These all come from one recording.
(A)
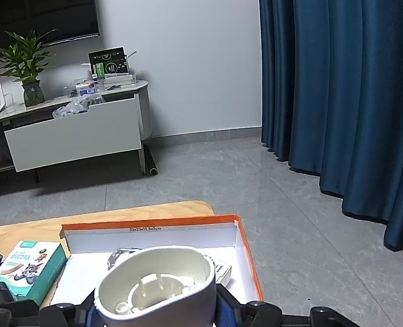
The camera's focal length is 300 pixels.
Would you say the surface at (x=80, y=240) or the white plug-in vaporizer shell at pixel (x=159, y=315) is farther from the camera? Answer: the surface at (x=80, y=240)
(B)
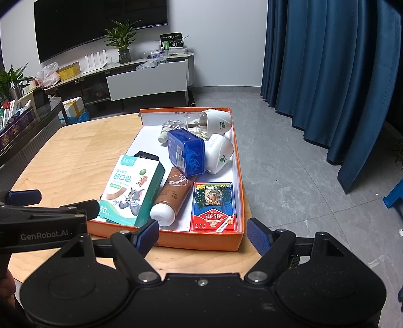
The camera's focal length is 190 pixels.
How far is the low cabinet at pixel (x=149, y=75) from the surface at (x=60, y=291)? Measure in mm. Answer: 1399 mm
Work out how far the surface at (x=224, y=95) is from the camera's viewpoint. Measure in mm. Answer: 1690 mm
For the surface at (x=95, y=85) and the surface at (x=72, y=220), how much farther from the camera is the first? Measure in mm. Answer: 1156 mm
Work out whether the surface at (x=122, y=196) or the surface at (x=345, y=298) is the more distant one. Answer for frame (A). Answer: the surface at (x=122, y=196)
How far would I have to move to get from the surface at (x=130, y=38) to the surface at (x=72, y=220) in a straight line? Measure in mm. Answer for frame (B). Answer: 1676 mm
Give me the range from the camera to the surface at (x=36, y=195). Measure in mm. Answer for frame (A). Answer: 1328 mm
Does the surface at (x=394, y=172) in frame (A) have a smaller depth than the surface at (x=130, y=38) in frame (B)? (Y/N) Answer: Y
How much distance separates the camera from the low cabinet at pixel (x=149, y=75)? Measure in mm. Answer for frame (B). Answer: 1164 mm
